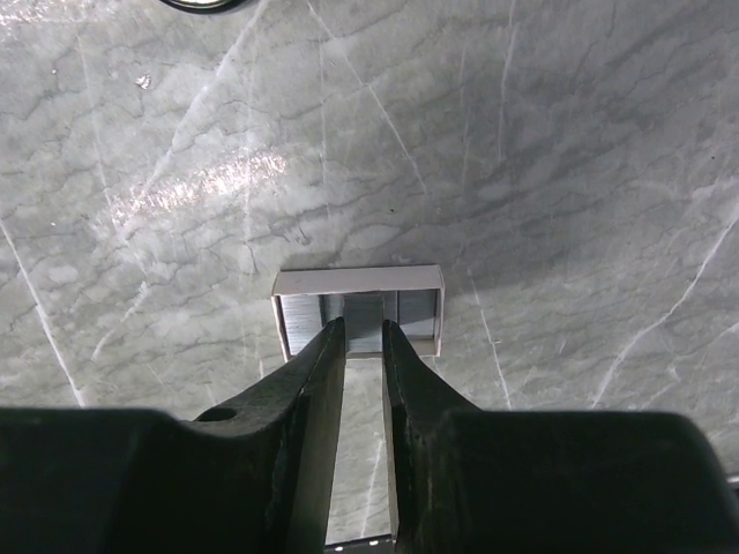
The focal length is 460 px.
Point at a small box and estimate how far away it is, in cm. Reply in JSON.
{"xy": [367, 294], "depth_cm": 14.8}
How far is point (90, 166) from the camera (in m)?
0.13
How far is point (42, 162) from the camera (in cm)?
12.8
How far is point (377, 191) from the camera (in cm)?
13.7
